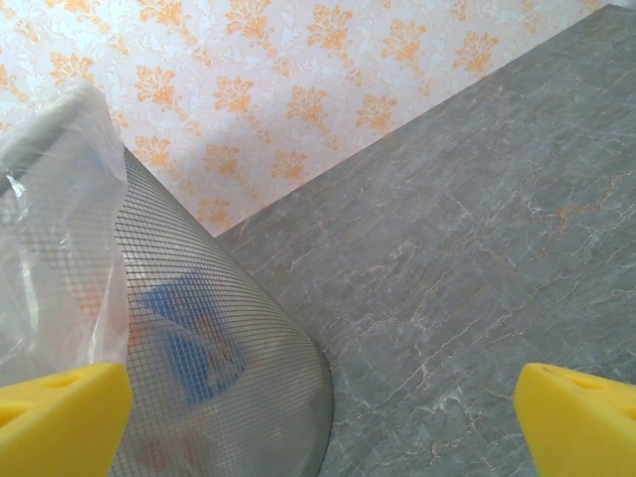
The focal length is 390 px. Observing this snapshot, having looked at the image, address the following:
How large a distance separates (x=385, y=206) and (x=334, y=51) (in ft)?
0.660

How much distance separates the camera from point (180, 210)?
0.273 m

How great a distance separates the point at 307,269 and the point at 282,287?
0.118 feet

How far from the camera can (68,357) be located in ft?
0.475

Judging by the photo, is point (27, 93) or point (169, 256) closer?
point (169, 256)

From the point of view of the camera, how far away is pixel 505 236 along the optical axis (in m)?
0.338

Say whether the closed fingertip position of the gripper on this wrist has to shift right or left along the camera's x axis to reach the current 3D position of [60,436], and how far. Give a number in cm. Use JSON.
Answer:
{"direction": "left", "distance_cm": 4.8}

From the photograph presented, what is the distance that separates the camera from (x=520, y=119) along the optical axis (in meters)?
0.419

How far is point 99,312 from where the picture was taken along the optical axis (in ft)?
0.538

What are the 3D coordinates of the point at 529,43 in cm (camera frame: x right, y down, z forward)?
(26.1, -24.2, 48.5)

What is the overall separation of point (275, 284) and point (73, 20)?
372 millimetres

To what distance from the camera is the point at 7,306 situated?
0.136 metres

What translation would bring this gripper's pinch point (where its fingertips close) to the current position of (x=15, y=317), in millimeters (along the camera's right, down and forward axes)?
(-109, -6, 43)

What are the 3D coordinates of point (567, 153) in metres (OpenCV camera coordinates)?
(0.228, -0.076, 0.357)

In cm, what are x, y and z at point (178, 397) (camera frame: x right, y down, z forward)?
(-8.0, 9.0, 21.6)

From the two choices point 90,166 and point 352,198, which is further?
point 352,198

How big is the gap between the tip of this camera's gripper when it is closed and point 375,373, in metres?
0.245

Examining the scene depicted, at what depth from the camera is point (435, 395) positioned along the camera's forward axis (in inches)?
11.17

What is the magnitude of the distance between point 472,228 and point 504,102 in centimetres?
18.7

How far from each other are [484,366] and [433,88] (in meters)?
0.372

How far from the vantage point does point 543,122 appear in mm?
398

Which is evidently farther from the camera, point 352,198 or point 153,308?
point 352,198

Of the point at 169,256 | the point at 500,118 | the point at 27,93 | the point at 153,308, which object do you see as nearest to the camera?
the point at 153,308

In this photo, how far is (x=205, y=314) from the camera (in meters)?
0.247

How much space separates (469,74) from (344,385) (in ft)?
1.371

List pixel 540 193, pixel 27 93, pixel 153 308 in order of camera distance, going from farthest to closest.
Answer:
pixel 27 93
pixel 540 193
pixel 153 308

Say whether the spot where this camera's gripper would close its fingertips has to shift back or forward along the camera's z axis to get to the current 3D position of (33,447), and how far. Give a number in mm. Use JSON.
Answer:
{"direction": "back", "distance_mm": 29}
